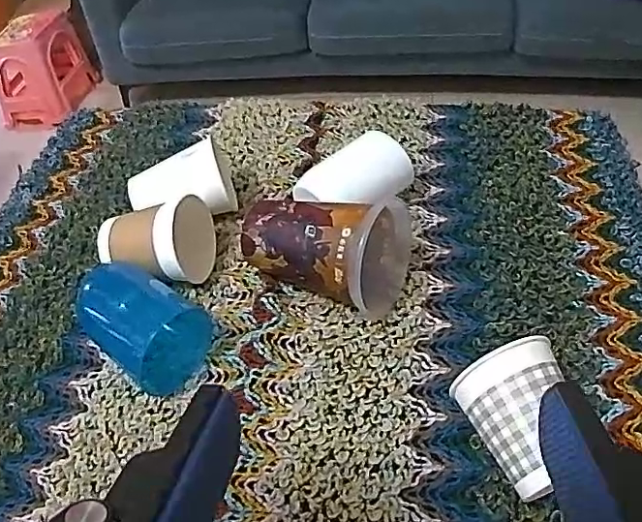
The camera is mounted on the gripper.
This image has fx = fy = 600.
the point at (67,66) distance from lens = 1.93 m
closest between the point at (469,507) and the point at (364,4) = The point at (469,507)
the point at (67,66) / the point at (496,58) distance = 1.46 m
